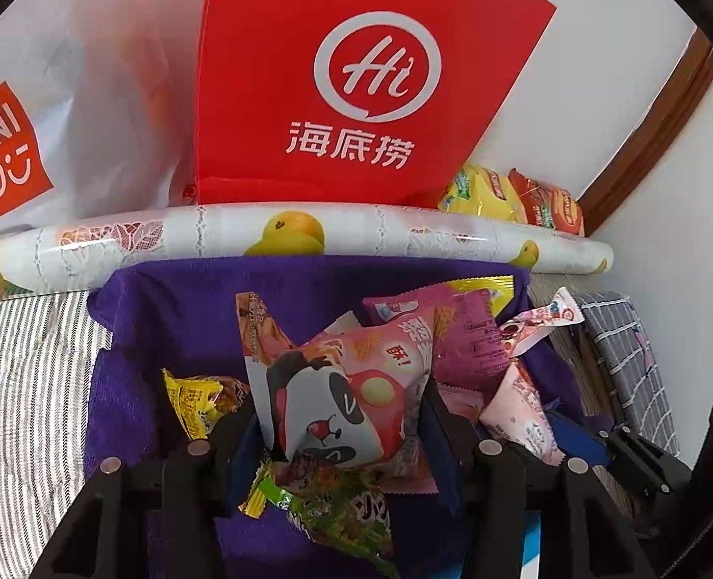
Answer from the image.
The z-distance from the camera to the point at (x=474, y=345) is 17.6cm.
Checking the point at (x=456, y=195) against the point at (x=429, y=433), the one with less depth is the point at (x=429, y=433).
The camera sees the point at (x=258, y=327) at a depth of 8.8cm.
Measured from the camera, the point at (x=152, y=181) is 19.3cm away.
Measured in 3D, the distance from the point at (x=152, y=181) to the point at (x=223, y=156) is 6.2cm.
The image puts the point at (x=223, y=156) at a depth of 19.4cm.
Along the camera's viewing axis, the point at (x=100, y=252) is 14.4cm out.
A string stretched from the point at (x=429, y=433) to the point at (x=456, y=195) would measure 27.8cm.
